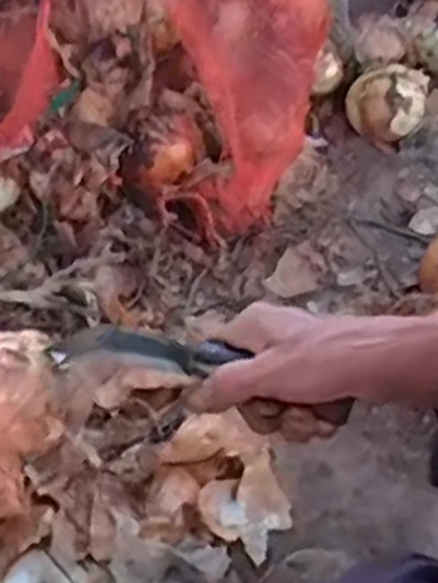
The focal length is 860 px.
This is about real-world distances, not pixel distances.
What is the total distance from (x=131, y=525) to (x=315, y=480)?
0.169 meters

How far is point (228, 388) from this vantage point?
0.482 metres

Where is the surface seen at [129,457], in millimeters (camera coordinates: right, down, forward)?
(-77, 143, 754)

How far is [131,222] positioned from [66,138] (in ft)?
0.380

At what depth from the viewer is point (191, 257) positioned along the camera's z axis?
2.854 ft

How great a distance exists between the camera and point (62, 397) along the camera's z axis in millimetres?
535

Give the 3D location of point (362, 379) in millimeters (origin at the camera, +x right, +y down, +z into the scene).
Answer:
(76, 46, 455)

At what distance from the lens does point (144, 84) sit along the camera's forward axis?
83.2cm

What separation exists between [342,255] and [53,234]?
300mm

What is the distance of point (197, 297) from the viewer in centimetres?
86.1

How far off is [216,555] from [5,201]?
397 millimetres

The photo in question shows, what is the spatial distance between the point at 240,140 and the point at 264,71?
0.085m

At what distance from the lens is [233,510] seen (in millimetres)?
751

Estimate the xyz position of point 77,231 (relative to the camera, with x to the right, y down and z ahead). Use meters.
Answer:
(-0.141, -0.060, 0.853)

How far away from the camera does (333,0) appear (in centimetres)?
91.2

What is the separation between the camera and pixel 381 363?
446 mm

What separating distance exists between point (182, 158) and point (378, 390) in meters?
0.442

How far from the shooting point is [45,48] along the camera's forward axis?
2.559ft
